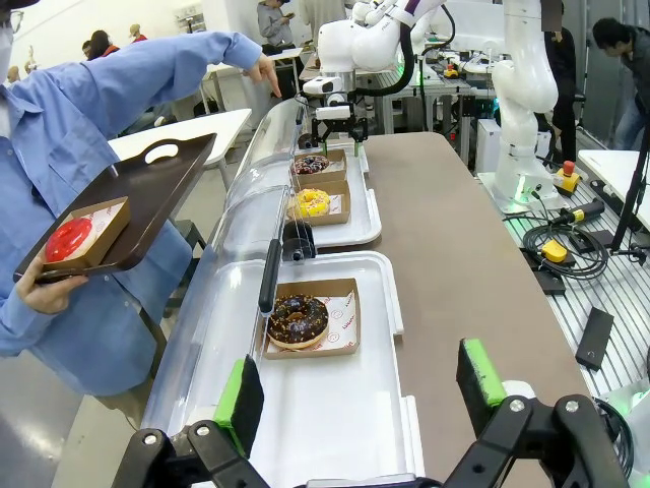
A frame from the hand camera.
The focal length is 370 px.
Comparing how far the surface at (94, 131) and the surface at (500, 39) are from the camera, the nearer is the surface at (94, 131).
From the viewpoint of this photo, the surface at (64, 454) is 1.17 metres away.
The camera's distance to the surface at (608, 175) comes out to 0.92 metres.
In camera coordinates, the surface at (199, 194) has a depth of 2.69 metres.
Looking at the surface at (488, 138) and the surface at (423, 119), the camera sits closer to the surface at (488, 138).
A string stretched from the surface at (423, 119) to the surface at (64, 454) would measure 3.03 metres.
